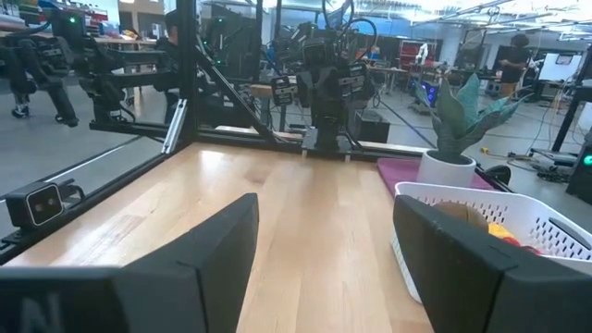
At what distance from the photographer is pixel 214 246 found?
0.067 m

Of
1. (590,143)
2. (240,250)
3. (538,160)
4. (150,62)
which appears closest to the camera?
(240,250)

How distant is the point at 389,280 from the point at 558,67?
4789mm

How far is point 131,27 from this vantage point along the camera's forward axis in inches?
154.11

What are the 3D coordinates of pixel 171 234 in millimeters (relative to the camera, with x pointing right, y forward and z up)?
(-168, 407, -95)

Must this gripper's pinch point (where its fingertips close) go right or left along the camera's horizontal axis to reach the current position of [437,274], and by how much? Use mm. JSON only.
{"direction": "right", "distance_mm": 27}

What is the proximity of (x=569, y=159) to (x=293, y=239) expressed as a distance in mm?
4088

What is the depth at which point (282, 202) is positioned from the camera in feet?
1.711

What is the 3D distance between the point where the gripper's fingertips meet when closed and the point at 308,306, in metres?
0.242

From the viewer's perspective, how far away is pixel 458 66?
13.181 feet

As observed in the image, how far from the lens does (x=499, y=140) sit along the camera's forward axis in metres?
3.814

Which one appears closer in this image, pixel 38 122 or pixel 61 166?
pixel 61 166

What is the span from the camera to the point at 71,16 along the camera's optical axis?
0.587m

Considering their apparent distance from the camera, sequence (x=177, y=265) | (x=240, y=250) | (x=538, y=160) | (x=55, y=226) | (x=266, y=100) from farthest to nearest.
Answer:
1. (x=538, y=160)
2. (x=266, y=100)
3. (x=55, y=226)
4. (x=240, y=250)
5. (x=177, y=265)

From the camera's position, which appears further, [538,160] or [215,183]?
[538,160]

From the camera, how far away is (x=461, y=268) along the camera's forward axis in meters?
0.069

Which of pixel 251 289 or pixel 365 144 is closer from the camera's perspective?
pixel 251 289

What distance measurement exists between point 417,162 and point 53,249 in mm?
714

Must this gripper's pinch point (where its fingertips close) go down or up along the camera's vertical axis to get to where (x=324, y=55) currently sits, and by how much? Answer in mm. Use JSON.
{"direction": "up", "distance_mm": 230}

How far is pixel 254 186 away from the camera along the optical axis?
1.862 ft

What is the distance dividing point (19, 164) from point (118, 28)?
2.285m

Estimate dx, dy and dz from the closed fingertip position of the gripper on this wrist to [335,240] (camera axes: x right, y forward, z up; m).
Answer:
(0.047, 0.320, -0.089)

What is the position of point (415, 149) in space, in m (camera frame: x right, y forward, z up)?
(0.336, 0.834, 0.043)

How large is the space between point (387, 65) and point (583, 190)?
2.643 metres

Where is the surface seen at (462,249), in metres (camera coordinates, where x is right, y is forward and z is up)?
(0.039, 0.069, -0.020)

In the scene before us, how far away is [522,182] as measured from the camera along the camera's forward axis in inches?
122.14

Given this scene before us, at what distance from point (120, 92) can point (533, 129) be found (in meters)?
5.002
